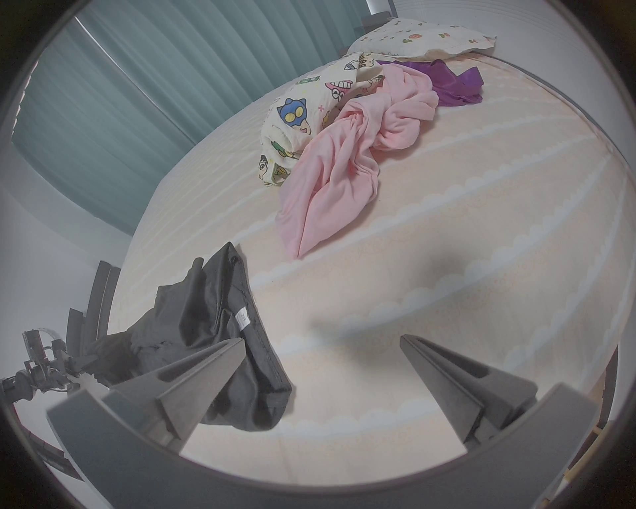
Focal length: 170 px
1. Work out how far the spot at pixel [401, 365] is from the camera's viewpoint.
11 cm
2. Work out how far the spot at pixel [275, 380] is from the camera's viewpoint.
13 cm
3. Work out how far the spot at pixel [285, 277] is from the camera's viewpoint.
18 cm
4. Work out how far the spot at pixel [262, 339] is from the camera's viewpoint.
16 cm
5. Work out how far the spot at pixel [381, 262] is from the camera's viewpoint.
14 cm
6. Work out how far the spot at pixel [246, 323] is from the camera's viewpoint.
17 cm
